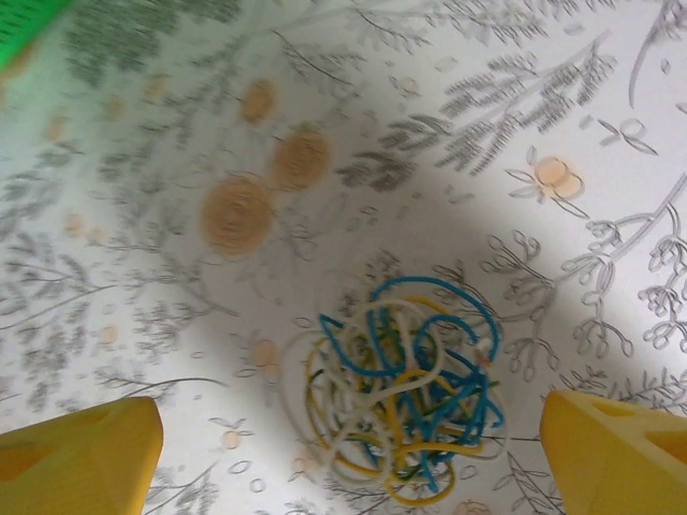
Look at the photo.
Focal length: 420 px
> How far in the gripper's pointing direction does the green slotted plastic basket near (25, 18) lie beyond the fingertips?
208 mm.
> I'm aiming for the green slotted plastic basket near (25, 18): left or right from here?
The answer is left.
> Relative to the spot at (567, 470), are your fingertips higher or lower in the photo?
In the photo, the fingertips appear higher than the spot at (567, 470).
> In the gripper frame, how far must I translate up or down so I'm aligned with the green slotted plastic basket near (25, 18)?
Offset is 95 mm up.
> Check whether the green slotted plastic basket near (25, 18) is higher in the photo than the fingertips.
Yes.
